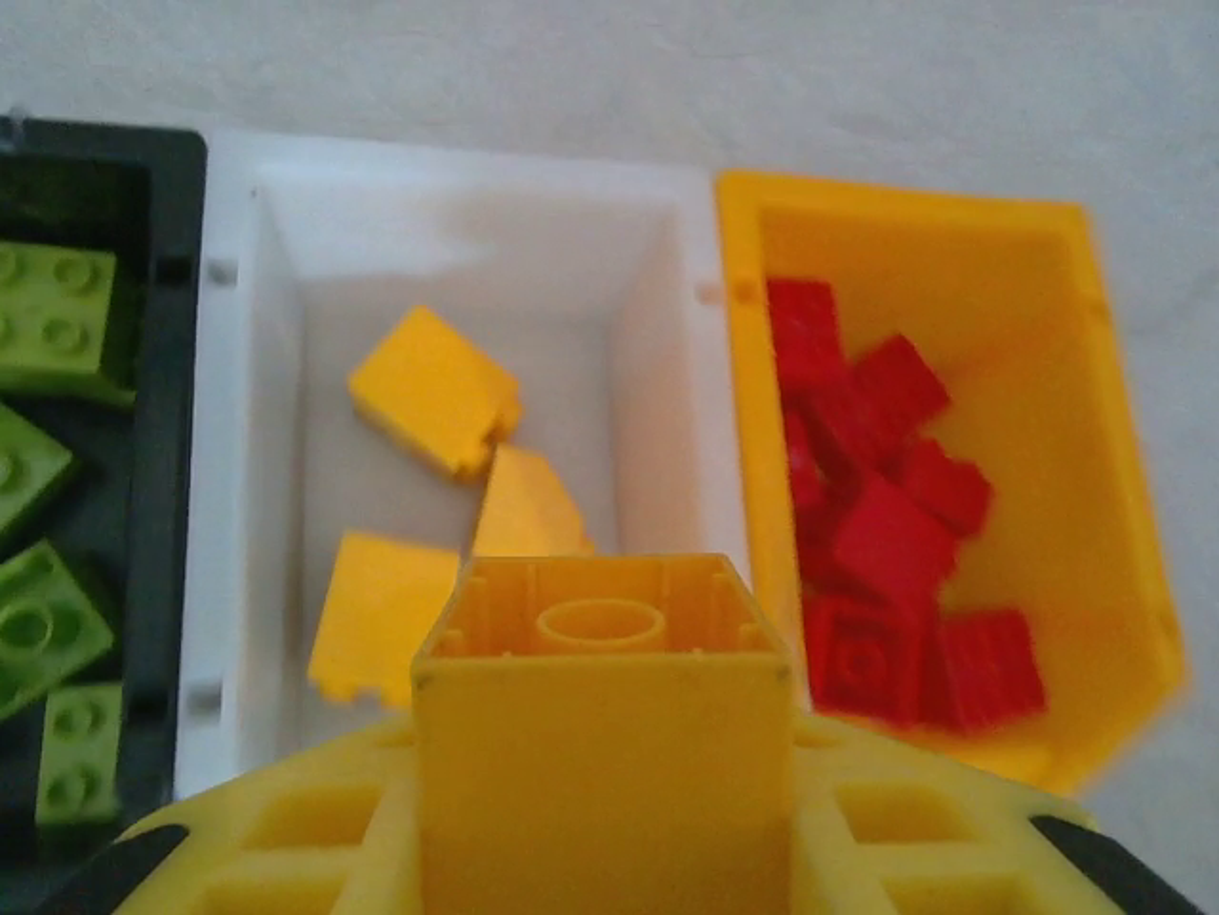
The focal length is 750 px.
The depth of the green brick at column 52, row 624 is 18.6 cm.
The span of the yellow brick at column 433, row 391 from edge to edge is 4.1 cm.
